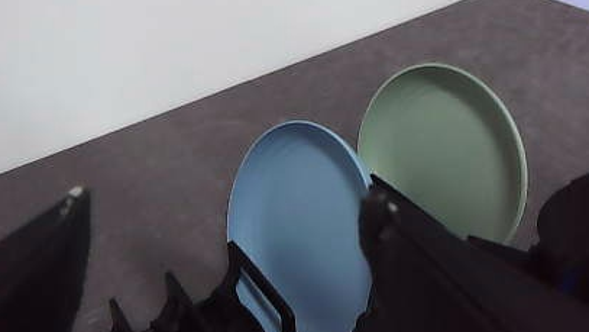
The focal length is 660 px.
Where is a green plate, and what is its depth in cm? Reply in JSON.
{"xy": [439, 134], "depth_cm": 63.1}
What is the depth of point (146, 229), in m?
0.751
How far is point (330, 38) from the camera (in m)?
1.044
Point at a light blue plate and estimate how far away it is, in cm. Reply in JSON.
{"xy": [300, 180], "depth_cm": 59.5}
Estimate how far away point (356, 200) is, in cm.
53.3
